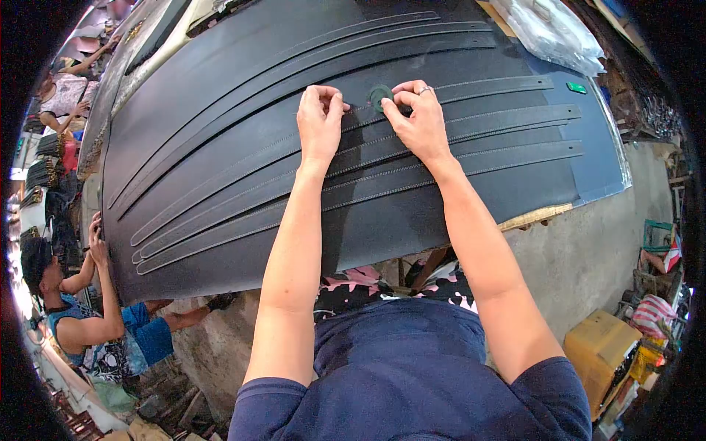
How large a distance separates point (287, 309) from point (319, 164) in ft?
0.636

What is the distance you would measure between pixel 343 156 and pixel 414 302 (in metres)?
0.284

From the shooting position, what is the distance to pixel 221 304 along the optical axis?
4.199 ft

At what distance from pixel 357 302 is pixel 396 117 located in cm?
31.7

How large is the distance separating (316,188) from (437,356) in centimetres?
28.1

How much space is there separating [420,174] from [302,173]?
0.166m

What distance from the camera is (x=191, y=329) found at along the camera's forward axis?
1389 mm

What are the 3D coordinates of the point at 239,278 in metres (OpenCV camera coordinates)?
(-0.197, 0.082, 0.346)

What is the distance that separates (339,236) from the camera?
329mm

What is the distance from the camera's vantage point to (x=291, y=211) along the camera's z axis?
0.285 meters

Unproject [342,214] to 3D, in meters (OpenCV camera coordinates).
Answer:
(-0.017, -0.023, 0.325)

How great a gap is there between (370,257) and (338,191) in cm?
10.5

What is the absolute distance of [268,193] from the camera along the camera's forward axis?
0.331 meters

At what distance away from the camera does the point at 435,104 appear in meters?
0.246

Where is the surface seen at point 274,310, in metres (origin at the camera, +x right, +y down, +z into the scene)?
(-0.104, 0.104, 0.270)

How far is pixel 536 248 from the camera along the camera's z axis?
987mm

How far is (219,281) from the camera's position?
34.8 centimetres

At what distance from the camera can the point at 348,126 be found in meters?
0.315
